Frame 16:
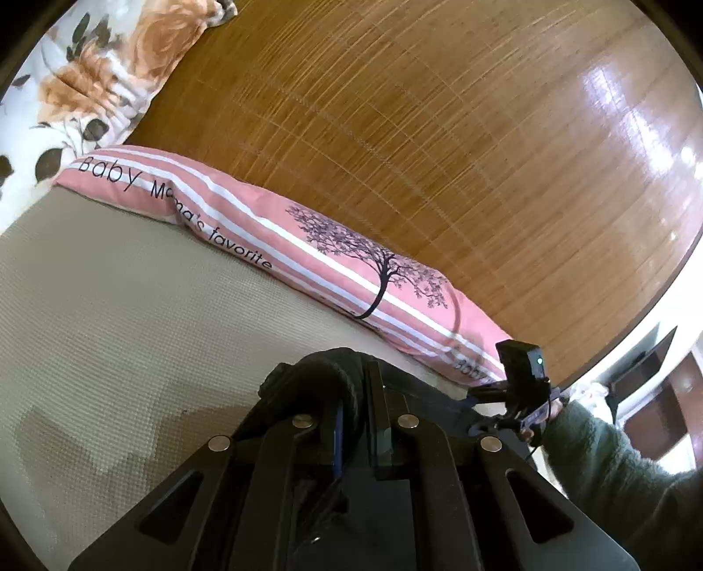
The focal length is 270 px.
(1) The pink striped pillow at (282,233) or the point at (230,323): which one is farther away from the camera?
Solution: the pink striped pillow at (282,233)
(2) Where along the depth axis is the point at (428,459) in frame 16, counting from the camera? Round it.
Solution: about 6 centimeters
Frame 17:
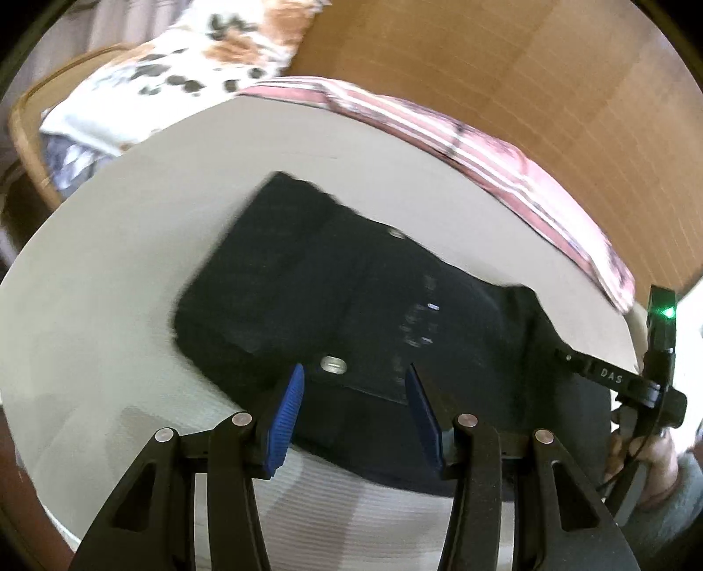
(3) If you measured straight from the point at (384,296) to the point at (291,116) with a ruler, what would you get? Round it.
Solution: about 37 centimeters
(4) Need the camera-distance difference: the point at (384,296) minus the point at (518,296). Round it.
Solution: about -7 centimeters
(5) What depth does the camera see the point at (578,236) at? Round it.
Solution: about 41 centimeters
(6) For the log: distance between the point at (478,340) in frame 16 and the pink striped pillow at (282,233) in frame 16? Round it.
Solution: about 34 centimeters
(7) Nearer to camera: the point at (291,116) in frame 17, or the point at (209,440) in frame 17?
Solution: the point at (209,440) in frame 17
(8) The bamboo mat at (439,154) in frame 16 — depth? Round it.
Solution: about 37 centimeters
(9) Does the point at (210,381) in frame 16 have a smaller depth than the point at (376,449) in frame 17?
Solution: no
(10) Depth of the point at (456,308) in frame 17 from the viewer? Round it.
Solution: about 21 centimeters
